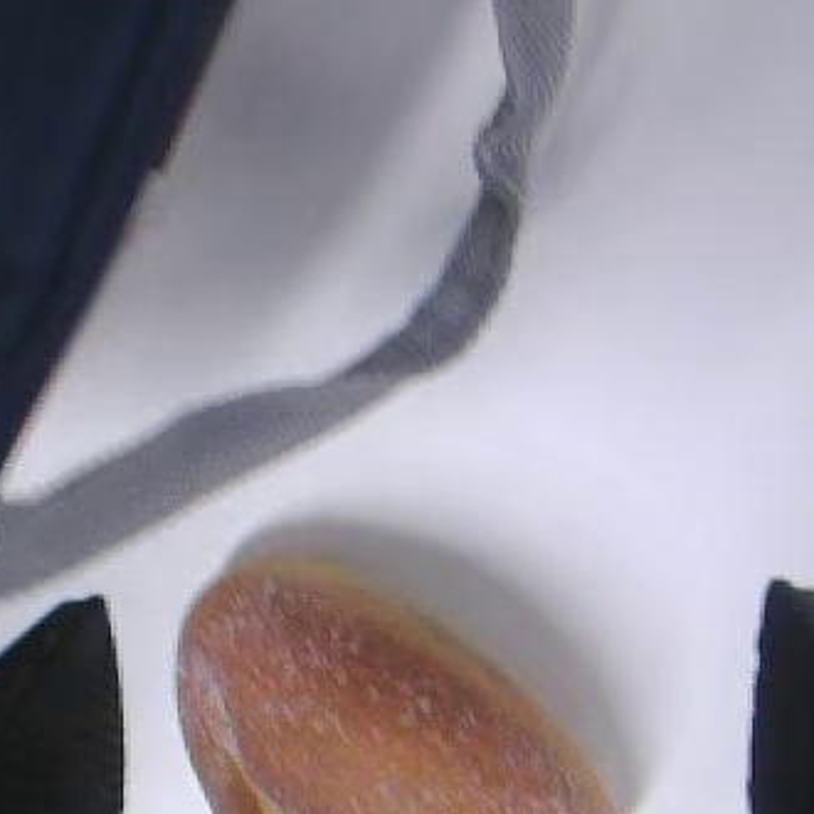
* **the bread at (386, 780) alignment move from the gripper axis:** left 0.01 metres and down 0.10 metres
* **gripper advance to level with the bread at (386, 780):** 0.10 metres
